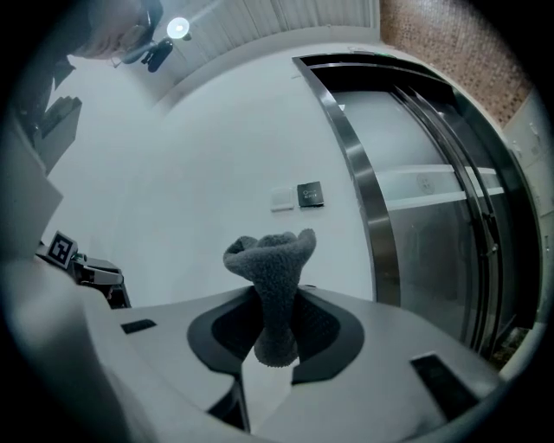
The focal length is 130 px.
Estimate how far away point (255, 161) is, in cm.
55.7
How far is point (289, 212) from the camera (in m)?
0.436
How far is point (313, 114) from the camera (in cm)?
54.1
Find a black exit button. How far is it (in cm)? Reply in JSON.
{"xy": [310, 195], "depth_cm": 42.4}
